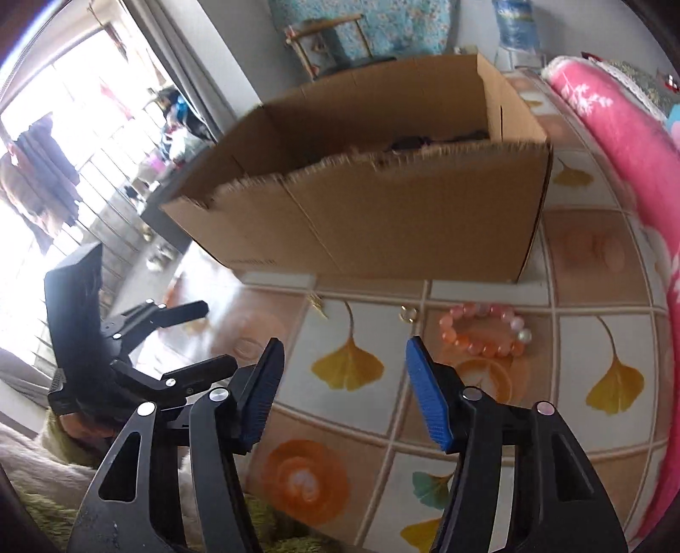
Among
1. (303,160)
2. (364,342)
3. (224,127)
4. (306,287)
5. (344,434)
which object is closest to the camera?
(344,434)

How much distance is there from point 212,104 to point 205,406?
181.6 cm

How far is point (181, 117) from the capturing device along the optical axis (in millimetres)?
1278

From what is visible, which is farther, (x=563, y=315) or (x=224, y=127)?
(x=224, y=127)

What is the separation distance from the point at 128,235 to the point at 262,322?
2530mm

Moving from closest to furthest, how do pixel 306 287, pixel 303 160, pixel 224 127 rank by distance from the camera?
1. pixel 306 287
2. pixel 303 160
3. pixel 224 127

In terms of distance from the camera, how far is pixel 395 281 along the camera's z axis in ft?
0.596

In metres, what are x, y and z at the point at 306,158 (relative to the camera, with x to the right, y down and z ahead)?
(-0.056, -0.166, 0.335)

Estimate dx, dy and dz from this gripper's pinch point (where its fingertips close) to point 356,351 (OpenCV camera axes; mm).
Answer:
(5, 10, 36)

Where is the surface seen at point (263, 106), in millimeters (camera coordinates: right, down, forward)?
(-109, -227, 279)

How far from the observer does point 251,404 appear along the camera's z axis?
0.074m

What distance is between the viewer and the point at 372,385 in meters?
0.149

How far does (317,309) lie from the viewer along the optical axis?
0.195m

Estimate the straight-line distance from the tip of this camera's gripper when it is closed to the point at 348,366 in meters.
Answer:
0.038

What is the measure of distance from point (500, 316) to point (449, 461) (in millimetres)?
90

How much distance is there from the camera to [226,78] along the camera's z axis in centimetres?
110.6

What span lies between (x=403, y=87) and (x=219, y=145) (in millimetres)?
209

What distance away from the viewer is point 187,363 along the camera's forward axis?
0.706ft

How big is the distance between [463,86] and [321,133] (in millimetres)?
186

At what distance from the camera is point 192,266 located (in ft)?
0.997

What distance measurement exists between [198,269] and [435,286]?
0.907 feet

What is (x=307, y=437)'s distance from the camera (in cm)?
14.3

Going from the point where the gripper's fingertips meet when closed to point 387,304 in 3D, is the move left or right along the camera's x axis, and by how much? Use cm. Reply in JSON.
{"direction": "right", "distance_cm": 2.7}

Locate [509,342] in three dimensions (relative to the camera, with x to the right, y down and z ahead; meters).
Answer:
(0.094, 0.037, 0.128)

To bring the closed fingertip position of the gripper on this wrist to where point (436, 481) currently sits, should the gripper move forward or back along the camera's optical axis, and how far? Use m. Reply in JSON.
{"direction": "back", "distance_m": 0.026}

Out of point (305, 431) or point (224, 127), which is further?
point (224, 127)

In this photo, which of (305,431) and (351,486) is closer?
(351,486)
